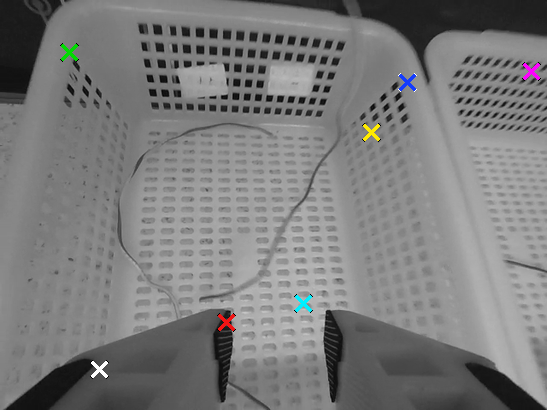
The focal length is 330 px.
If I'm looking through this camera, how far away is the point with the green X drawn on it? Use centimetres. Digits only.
21.4
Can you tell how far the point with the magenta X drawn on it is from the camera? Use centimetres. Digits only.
31.0
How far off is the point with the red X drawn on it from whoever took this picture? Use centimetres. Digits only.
8.4
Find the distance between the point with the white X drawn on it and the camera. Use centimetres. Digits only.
6.1
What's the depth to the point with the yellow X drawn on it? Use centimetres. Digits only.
28.6
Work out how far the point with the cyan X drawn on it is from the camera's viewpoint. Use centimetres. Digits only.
27.1
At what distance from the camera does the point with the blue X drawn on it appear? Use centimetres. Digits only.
25.3
